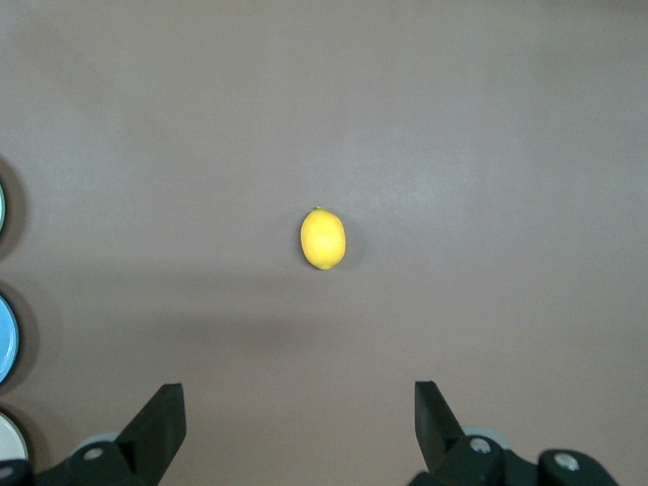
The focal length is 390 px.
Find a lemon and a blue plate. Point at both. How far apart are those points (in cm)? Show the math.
Lemon: at (322, 230), depth ~ 53.7 cm
Blue plate: at (7, 319), depth ~ 59.7 cm
Difference in the image plane ~ 50.3 cm
Depth difference = 59.7 - 53.7 = 6.0 cm
Distance = sqrt(difference in the image plane**2 + depth difference**2) = sqrt(50.3**2 + 6.0**2) = 50.7 cm
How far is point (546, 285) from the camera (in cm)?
59.6
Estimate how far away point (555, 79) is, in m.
0.577
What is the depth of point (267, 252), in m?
0.599
